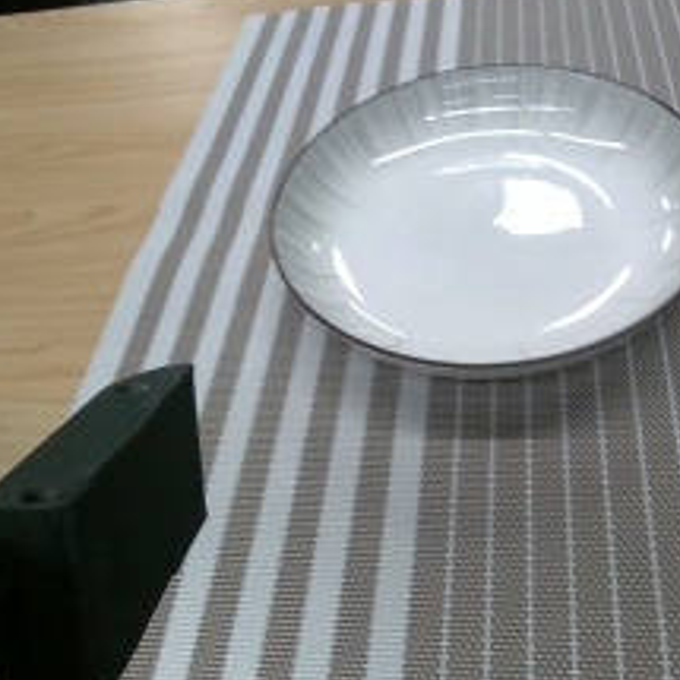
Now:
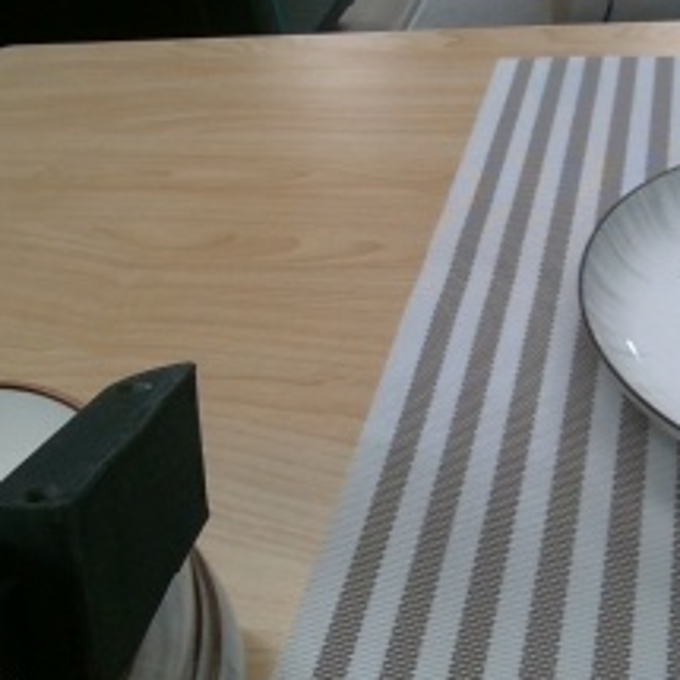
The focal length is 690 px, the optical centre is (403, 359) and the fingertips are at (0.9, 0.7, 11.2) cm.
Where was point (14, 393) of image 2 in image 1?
out of view
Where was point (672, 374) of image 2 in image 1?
[371, 292]
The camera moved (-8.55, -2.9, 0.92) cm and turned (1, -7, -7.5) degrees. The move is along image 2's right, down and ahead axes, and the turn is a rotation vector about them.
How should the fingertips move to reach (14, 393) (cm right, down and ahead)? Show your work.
Match in image 1: out of view, so can't triangulate
Estimated depth ≈ 17.5 cm
Right of the camera = (x − centre x) × depth / focal length = (14 − 403) × 17.5 / 690 = -9.9 cm
Down from the camera = (y − centre y) × depth / focal length = (393 − 359) × 17.5 / 690 = 0.9 cm
From the fingertips = (right, down, depth) − fingertips = (-9.9, 0.9, 17.5) − (0.9, 0.7, 11.2) = (-10.8, 0.2, 6.3) cm
Is that point where the fingertips would close? no
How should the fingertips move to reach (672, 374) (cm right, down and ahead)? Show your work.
Match in image 1: (371, 292)
Lens distortion: small
Corrected for the turn = (371, 292) rotated by (-1, 7, 7.5) degrees = (463, 306)
Disparity in x = 463 − 672 = -209 px
Pixels from centre = 463 − 403 = 60 px
Depth = (focal length × move right − pixels from centre × move ahead) / disparity = (690 × (-8.55) − 60 × 0.92) / (-209) = (-5899.5 − 55.2) / (-209) = -5954.7 / (-209) = 28.5 cm
Right of the camera = (x − centre x) × depth / focal length = (672 − 403) × 28.5 / 690 = 11.1 cm
Down from the camera = (y − centre y) × depth / focal length = (374 − 359) × 28.5 / 690 = 0.6 cm
From the fingertips = (right, down, depth) − fingertips = (11.1, 0.6, 28.5) − (0.9, 0.7, 11.2) = (10.2, -0.1, 17.3) cm
Is that point where the fingertips would close? no
